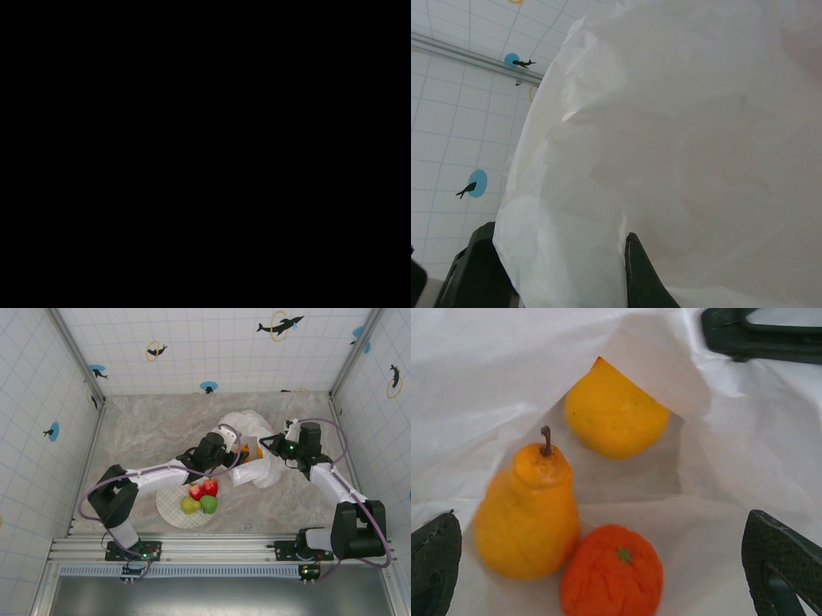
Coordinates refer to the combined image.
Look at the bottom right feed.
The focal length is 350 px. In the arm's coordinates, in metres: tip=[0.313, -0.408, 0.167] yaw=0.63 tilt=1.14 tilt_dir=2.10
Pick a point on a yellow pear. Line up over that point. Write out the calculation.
Yellow pear: pixel (526, 517)
Where the gripper would land: (547, 613)
Offset right in the picture ≈ -0.020 m
Offset up in the picture ≈ 0.042 m
Picture right, in the arm's axes = (cos(yaw), sin(yaw)) = (cos(0.63), sin(0.63)) = (0.808, 0.589)
Picture up, in the arm's axes = (-sin(yaw), cos(yaw)) = (-0.589, 0.808)
Move = offset right · picture right + offset up · picture up = -0.020 · (0.808, 0.589) + 0.042 · (-0.589, 0.808) = (-0.041, 0.022) m
New position = tip + move = (0.313, -0.408) + (-0.041, 0.022) = (0.272, -0.386) m
Length of the move = √((-0.041)² + 0.022²) = 0.047 m
Lined up before moving (within 0.02 m)? 0.047 ≥ 0.02, so no
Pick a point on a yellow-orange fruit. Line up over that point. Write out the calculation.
Yellow-orange fruit: pixel (612, 416)
Where the gripper would land: (547, 613)
Offset right in the picture ≈ 0.028 m
Offset up in the picture ≈ 0.110 m
Picture right, in the arm's axes = (cos(yaw), sin(yaw)) = (cos(0.63), sin(0.63)) = (0.808, 0.589)
Picture up, in the arm's axes = (-sin(yaw), cos(yaw)) = (-0.589, 0.808)
Move = offset right · picture right + offset up · picture up = 0.028 · (0.808, 0.589) + 0.110 · (-0.589, 0.808) = (-0.042, 0.105) m
New position = tip + move = (0.313, -0.408) + (-0.042, 0.105) = (0.271, -0.303) m
Length of the move = √((-0.042)² + 0.105²) = 0.113 m
Lined up before moving (within 0.02 m)? 0.113 ≥ 0.02, so no
